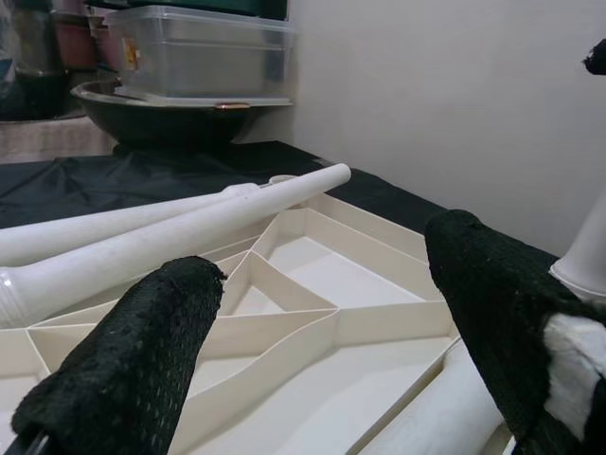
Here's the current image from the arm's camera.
Prompt: Work out whether the point at (275, 86) or the point at (492, 76) is the more distant one.
Response: the point at (275, 86)

Prompt: depth from camera for the point at (149, 243)
Response: 298 millimeters

Prompt: Work out how far the point at (450, 173) is from the camera's viewpoint.
Response: 552 millimeters

Prompt: what is distance of the point at (282, 189) to the camera
Response: 401 millimeters

Prompt: Who is nearer to the camera, the point at (317, 427) or the point at (480, 197)?
Response: the point at (317, 427)

Prompt: how far the point at (282, 189) from the point at (480, 197)
Response: 297 millimeters

